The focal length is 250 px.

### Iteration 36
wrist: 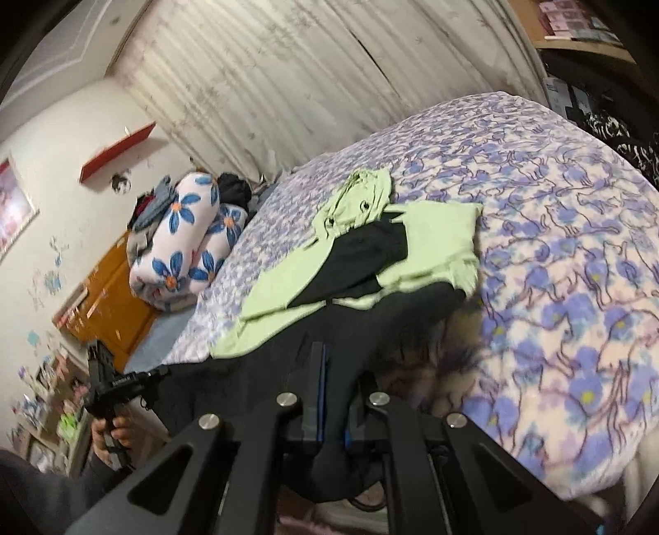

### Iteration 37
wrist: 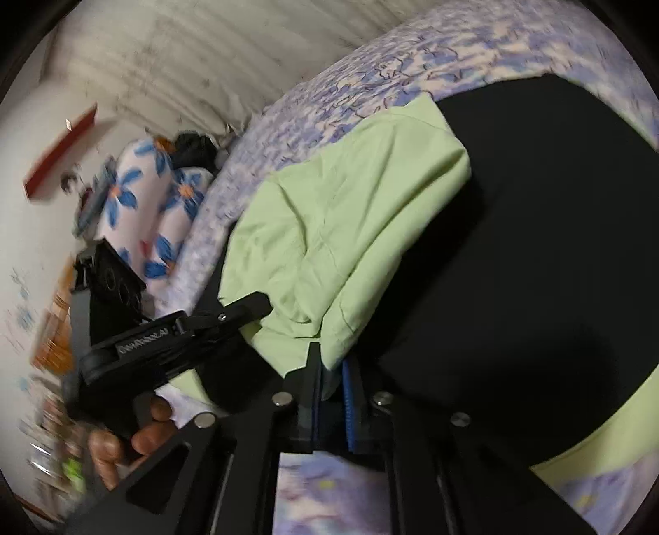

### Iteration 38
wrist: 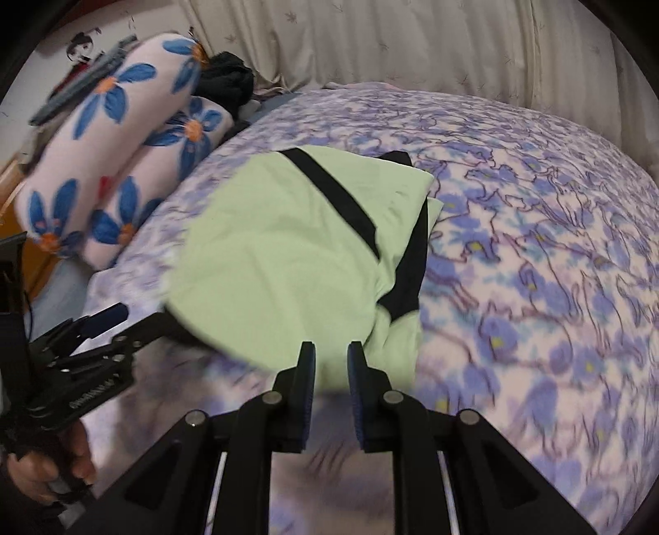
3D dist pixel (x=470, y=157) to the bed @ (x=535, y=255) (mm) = 209
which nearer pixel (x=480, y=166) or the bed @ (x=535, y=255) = bed @ (x=535, y=255)
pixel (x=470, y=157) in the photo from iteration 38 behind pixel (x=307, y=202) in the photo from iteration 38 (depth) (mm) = 46
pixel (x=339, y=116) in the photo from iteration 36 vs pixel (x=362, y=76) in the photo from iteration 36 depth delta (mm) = 239
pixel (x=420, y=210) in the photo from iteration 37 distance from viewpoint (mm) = 107
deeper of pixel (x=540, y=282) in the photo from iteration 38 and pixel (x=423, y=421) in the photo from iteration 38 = pixel (x=540, y=282) in the photo from iteration 38
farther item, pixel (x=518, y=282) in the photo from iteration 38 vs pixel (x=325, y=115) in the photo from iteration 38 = pixel (x=325, y=115) in the photo from iteration 38
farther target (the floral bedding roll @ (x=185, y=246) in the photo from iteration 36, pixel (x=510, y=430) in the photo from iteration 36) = floral bedding roll @ (x=185, y=246) in the photo from iteration 36
